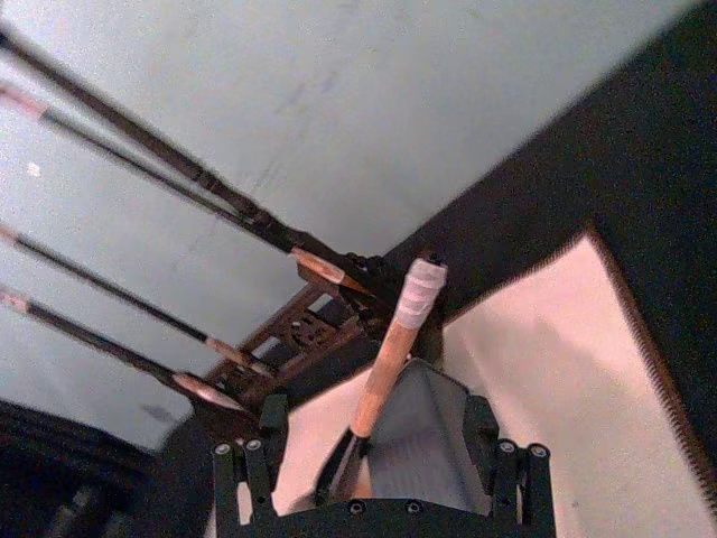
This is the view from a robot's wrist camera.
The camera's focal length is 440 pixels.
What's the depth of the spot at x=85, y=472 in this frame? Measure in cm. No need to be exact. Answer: Measured from the camera, the spot at x=85, y=472 is 94 centimeters away.
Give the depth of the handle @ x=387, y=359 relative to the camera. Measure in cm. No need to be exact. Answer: The range from the camera to the handle @ x=387, y=359 is 21 centimeters.
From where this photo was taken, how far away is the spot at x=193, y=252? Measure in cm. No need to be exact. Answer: The photo places the spot at x=193, y=252 at a depth of 55 centimeters.
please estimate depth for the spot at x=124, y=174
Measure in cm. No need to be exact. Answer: From where the picture was taken, the spot at x=124, y=174 is about 48 centimeters away.
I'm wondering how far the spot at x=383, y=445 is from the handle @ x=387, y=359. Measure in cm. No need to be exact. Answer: Measured in 3D, the distance from the handle @ x=387, y=359 to the spot at x=383, y=445 is 7 centimeters.
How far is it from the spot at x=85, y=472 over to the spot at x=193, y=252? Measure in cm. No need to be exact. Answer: Taking depth into account, the spot at x=85, y=472 and the spot at x=193, y=252 are 72 centimeters apart.
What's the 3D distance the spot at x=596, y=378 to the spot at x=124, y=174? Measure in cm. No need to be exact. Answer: The spot at x=596, y=378 and the spot at x=124, y=174 are 48 centimeters apart.
